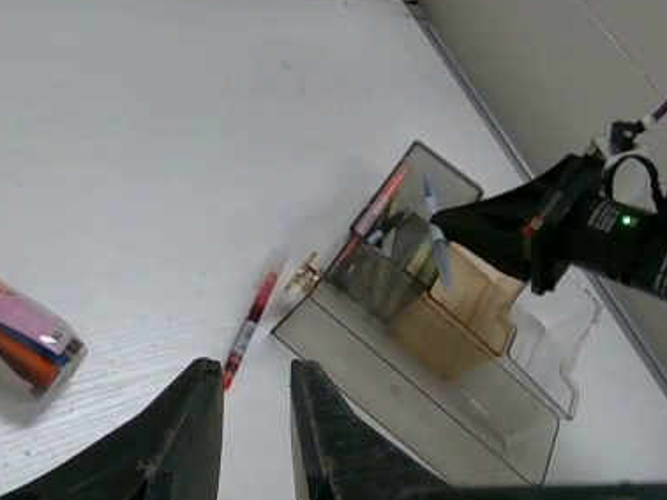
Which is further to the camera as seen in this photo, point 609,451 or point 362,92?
point 362,92

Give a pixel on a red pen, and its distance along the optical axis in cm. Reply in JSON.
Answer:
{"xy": [251, 329], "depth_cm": 51.6}

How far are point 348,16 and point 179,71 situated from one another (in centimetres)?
28.5

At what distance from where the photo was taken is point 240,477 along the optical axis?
0.448 meters

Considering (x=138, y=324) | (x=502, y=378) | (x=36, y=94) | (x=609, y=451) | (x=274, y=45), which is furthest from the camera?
(x=274, y=45)

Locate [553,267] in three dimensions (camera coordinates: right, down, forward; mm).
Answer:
(167, 14, 540)

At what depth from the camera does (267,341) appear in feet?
1.710

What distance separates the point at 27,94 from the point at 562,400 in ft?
1.773

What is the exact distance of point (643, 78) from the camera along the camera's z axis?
0.795m

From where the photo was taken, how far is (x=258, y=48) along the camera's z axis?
2.339 ft

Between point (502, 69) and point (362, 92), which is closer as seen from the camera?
point (362, 92)

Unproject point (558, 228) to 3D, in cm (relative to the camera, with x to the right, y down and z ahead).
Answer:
(16.2, -1.5, 51.6)

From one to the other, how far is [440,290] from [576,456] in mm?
221

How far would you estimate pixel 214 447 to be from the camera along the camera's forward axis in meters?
0.128

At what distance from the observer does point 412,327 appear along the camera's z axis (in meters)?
0.574

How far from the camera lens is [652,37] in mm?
783

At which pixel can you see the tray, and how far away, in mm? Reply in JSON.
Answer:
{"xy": [472, 393], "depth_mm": 598}

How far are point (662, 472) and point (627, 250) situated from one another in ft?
1.050

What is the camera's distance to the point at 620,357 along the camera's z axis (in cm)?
76.3
